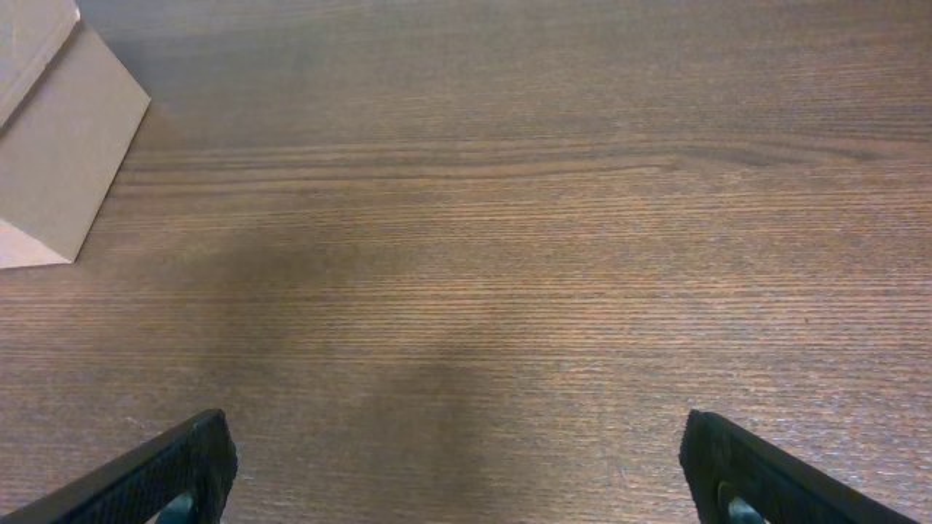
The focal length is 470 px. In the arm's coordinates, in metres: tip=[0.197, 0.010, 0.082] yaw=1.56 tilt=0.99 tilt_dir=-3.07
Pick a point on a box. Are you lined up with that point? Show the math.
Box: pixel (73, 96)
Spot straight below the gripper: (490, 490)
Gap right in the picture ~ -0.224 m
Gap up in the picture ~ 0.191 m
Picture right, in the arm's axes = (cos(yaw), sin(yaw)) = (cos(1.56), sin(1.56)) = (0.011, 1.000)
Picture up, in the arm's axes = (-sin(yaw), cos(yaw)) = (-1.000, 0.011)
Move = gap right * picture right + gap up * picture up = -0.224 * (0.011, 1.000) + 0.191 * (-1.000, 0.011) = (-0.193, -0.222) m
Goal = tip + move = (0.197, 0.010) + (-0.193, -0.222) = (0.004, -0.212) m
Length of the move = sqrt((-0.193)**2 + (-0.222)**2) = 0.294 m
Lined up (within 0.02 m)? 0.294 >= 0.02, so no
